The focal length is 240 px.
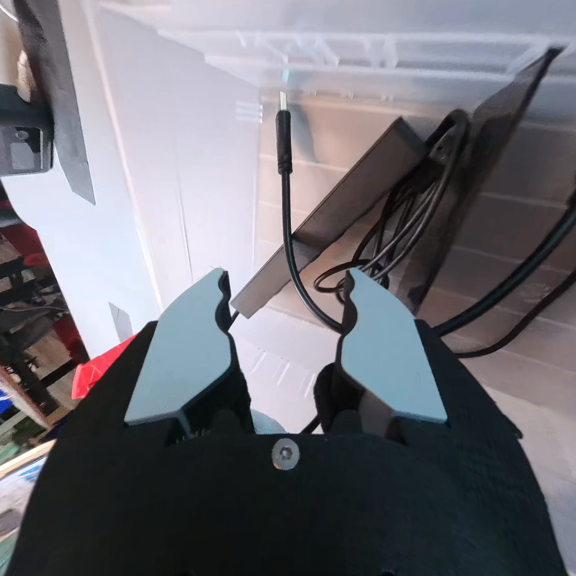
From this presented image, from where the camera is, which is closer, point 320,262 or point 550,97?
point 550,97

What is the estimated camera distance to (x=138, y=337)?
83 mm

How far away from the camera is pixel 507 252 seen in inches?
5.98

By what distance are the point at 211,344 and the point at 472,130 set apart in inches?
6.17

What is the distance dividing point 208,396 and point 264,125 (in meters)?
0.18

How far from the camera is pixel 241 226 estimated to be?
0.726ft

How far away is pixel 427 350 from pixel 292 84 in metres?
0.16

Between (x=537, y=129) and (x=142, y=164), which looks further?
(x=142, y=164)

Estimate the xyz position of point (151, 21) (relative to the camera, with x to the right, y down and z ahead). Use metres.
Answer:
(-0.053, -0.103, 0.093)

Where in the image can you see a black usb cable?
[284, 199]

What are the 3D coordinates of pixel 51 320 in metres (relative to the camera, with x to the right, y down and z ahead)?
(-1.994, 0.274, 2.037)

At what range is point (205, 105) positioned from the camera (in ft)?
0.54

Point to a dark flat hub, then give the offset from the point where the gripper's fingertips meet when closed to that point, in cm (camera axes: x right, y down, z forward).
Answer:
(330, 218), offset (2.5, -3.1, -0.4)

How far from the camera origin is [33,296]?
5.984ft

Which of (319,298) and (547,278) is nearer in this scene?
(547,278)

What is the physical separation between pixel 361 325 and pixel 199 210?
0.617 feet

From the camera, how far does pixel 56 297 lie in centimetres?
203.9

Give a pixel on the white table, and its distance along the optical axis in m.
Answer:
[187,187], 0.203 m

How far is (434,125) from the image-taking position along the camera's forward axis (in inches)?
5.37

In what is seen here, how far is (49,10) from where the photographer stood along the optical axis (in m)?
0.19
